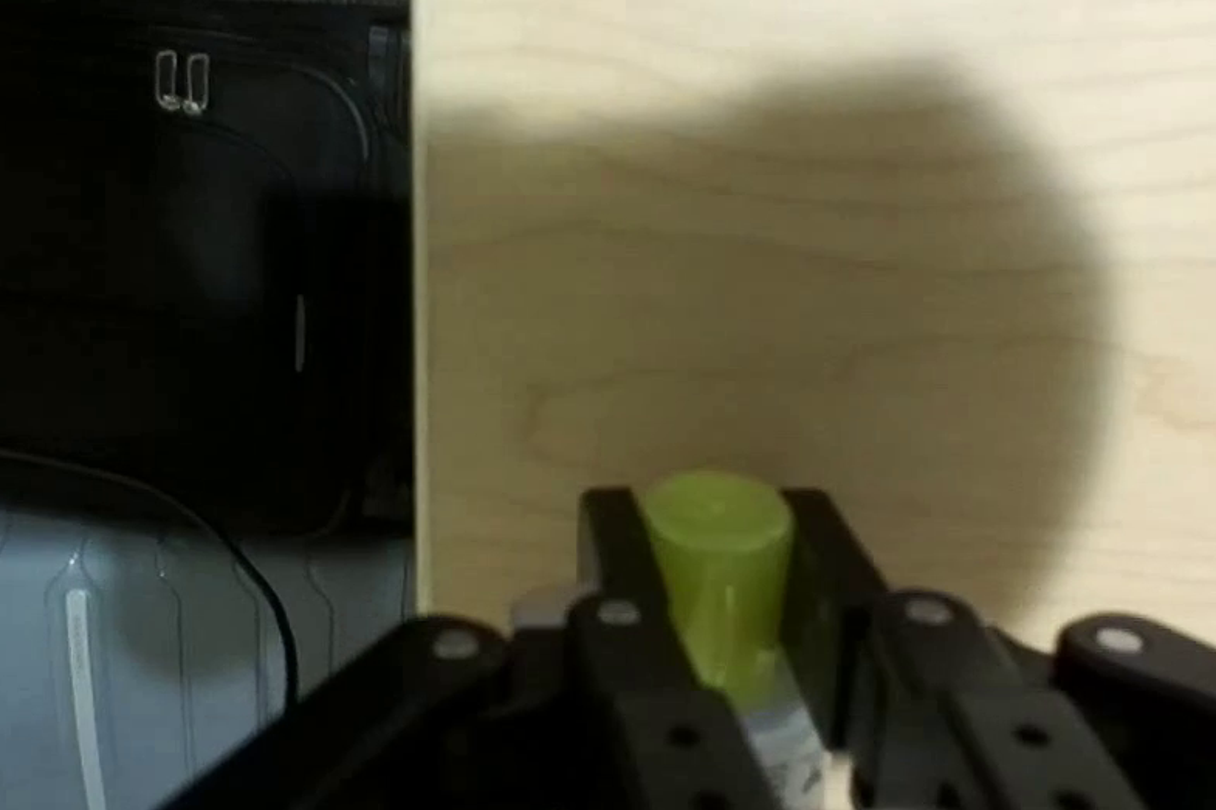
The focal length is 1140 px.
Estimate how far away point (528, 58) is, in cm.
16.1
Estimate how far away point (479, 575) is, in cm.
19.5
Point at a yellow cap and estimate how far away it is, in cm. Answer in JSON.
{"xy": [719, 514], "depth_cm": 15.9}
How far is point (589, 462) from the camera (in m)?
0.185
